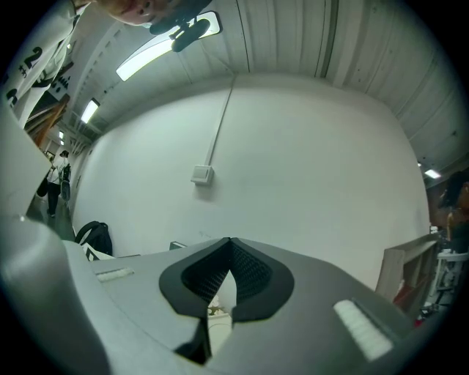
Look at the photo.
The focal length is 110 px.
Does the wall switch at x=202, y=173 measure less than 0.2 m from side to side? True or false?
True
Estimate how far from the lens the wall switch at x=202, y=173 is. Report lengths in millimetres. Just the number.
492
